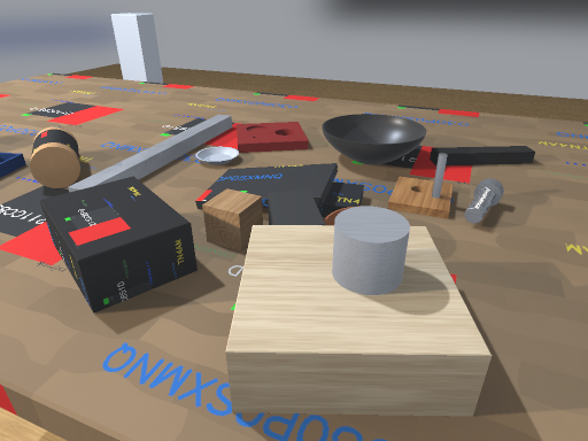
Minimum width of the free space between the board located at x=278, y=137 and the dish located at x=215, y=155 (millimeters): 8 mm
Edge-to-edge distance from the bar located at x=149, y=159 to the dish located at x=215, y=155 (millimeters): 26 mm
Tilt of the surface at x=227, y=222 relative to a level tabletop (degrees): 90°
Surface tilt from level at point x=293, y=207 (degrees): 0°
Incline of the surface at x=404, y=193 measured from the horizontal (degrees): 0°
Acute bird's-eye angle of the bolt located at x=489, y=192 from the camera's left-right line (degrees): 55°
